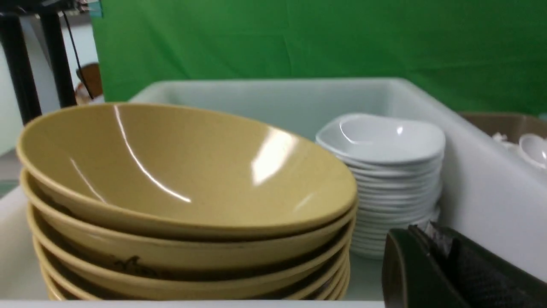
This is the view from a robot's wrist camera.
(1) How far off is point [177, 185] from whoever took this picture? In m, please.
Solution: From where the picture was taken, point [177, 185] is about 0.344 m away.
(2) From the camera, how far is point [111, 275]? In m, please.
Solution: Point [111, 275] lies at roughly 0.180 m from the camera.
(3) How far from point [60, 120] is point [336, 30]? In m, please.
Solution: The 3D distance between point [336, 30] and point [60, 120] comes to 0.480 m.
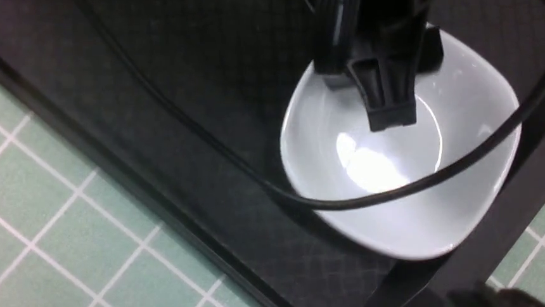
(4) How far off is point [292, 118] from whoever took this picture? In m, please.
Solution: From where the picture was taken, point [292, 118] is about 0.326 m away.
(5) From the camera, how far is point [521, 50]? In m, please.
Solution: Point [521, 50] lies at roughly 0.378 m from the camera.
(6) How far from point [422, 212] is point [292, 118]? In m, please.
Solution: The 3D distance between point [292, 118] and point [422, 212] comes to 0.096 m.
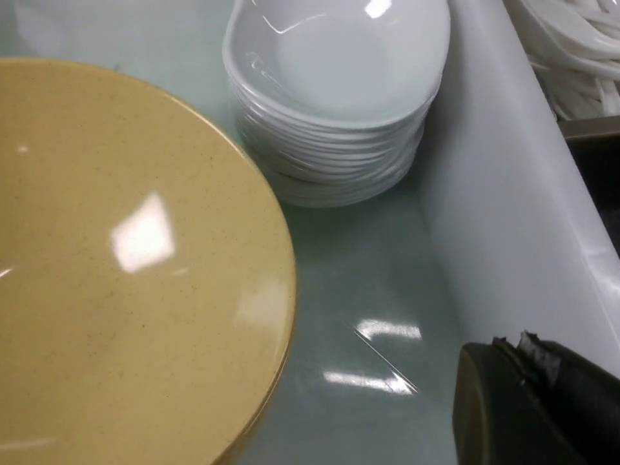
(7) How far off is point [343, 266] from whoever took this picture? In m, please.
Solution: From where the picture was taken, point [343, 266] is about 0.427 m away.
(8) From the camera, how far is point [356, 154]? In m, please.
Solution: Point [356, 154] lies at roughly 0.355 m from the camera.
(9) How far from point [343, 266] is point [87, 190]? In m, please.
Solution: The 3D distance between point [87, 190] and point [343, 266] comes to 0.190 m.
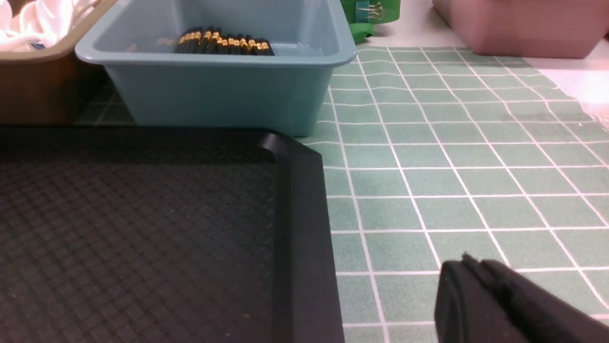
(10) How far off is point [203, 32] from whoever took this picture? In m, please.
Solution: From where the picture was taken, point [203, 32] is about 0.588 m away.
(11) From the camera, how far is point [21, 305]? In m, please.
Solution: Point [21, 305] lies at roughly 0.259 m from the camera.
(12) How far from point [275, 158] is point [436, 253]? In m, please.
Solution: The 3D distance between point [436, 253] and point [275, 158] comes to 0.162 m.
